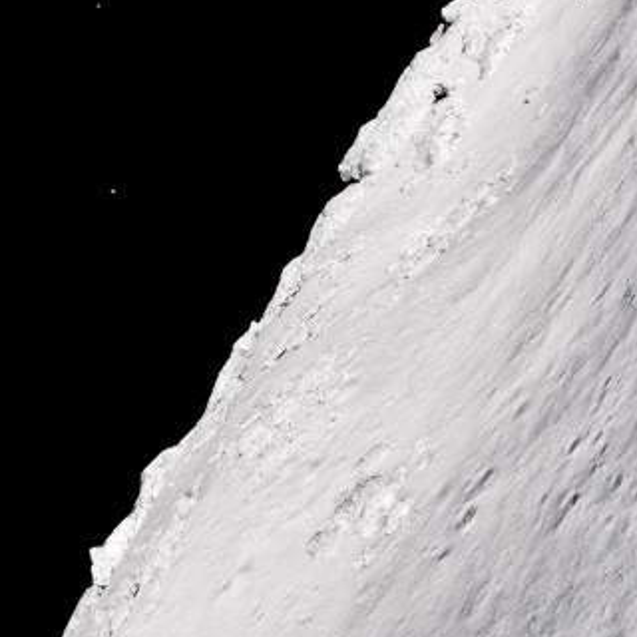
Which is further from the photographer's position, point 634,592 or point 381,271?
point 381,271

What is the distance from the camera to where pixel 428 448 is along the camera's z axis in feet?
70.7

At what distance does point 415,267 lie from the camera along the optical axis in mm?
35865

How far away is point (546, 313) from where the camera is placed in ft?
69.0

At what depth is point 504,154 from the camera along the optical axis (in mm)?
43542

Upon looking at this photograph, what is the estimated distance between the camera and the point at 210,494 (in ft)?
114

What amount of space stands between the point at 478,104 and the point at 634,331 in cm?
5052

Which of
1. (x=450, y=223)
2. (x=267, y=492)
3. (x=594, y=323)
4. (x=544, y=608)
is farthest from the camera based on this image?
(x=450, y=223)

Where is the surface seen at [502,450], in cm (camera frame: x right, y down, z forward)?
(470, 321, 1764)

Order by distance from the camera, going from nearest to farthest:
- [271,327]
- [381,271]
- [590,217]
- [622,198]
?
1. [622,198]
2. [590,217]
3. [381,271]
4. [271,327]

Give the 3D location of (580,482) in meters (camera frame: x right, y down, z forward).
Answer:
(5.11, 3.06, 13.68)

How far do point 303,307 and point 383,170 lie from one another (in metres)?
29.2

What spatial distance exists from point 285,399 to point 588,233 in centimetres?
1763

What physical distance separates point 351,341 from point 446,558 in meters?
18.8

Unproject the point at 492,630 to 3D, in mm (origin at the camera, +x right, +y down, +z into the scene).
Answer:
(3203, 5637, 13341)

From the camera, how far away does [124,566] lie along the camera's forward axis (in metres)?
40.8

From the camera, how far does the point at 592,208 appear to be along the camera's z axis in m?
22.9

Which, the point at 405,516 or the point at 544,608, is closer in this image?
the point at 544,608

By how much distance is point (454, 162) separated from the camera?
51985mm

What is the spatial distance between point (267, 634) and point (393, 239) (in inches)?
1204

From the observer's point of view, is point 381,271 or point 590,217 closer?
point 590,217

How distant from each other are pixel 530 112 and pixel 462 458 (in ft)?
118

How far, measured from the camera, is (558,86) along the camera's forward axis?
45220mm
